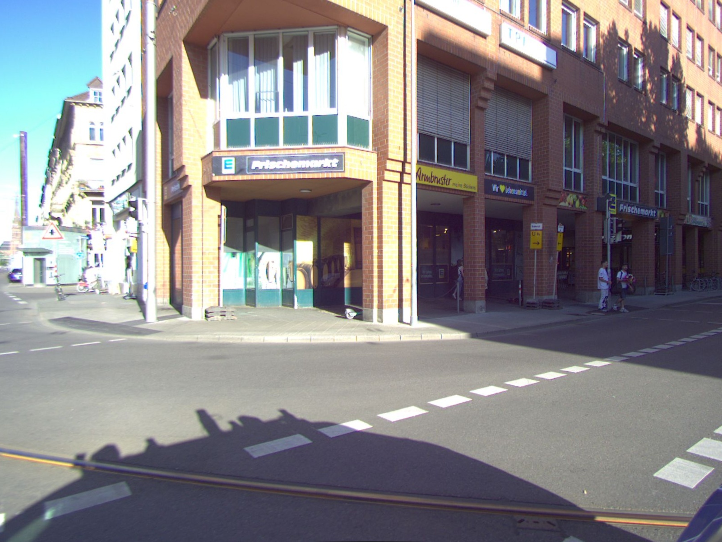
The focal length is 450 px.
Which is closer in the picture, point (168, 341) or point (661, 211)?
point (168, 341)

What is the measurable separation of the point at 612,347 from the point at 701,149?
2368 centimetres

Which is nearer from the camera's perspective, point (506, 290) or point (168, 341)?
point (168, 341)

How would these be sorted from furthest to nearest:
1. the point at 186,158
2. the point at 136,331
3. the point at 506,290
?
the point at 506,290
the point at 186,158
the point at 136,331

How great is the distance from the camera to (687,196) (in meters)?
23.8

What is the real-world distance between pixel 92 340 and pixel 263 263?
6.11 m

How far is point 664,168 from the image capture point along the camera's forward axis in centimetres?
2420

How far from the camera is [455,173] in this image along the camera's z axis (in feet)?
44.2

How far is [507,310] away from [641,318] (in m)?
3.89

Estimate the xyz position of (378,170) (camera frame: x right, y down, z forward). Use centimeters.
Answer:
(47, -252, 1167)

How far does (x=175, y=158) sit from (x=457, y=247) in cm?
1182

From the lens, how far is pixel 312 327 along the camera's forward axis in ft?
34.9

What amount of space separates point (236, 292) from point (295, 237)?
2.90 meters

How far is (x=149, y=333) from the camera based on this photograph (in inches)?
417

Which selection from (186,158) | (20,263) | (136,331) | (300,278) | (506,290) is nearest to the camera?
(136,331)

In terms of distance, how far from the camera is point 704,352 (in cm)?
774

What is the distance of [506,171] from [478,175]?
6.19ft

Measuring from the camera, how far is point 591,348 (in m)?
8.44

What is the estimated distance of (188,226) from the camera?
1264 centimetres

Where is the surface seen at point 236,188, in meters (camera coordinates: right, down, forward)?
(-3.62, -2.31, 13.17)

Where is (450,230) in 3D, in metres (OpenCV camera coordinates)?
(3.84, -1.68, 19.16)

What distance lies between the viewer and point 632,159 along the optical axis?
2264cm

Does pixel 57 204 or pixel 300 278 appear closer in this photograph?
pixel 300 278
